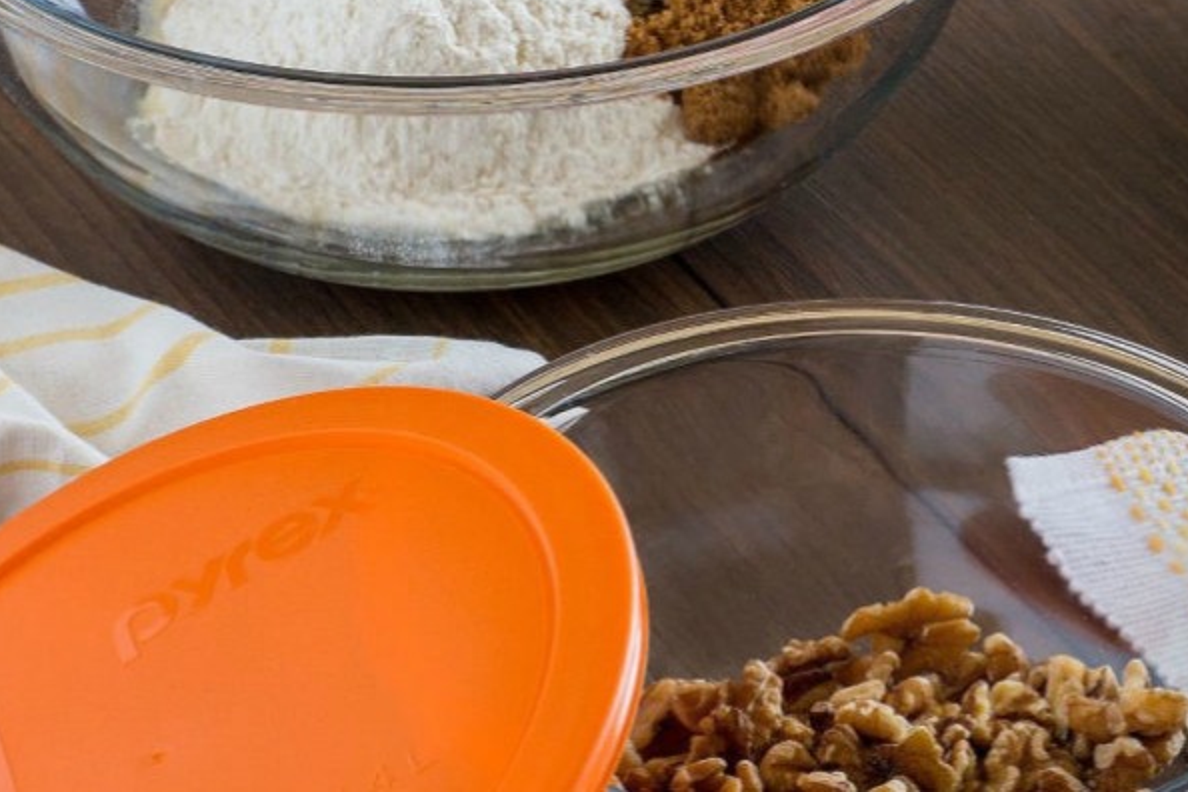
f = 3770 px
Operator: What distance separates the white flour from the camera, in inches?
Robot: It's about 30.4 inches away.
